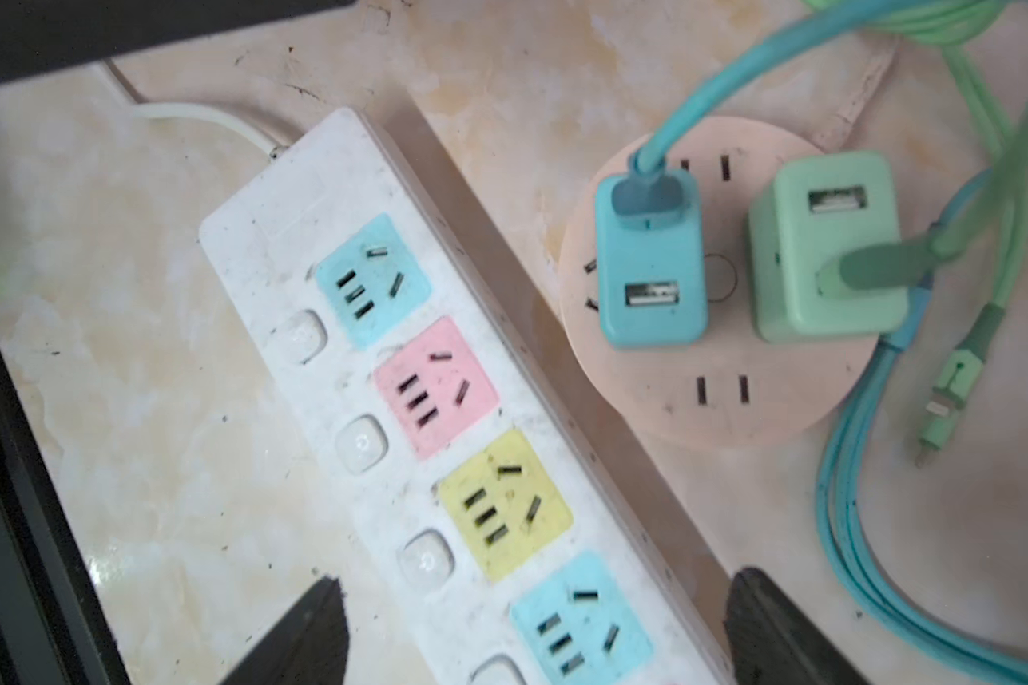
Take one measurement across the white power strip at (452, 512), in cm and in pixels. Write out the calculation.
Real size ≈ 7.9 cm
Edges: (375, 563), (580, 431)
Size in pixels = √((580 − 375)² + (563 − 431)²) = 244 px
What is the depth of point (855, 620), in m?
0.179
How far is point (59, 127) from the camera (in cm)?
25.8
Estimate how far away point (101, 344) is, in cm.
24.0
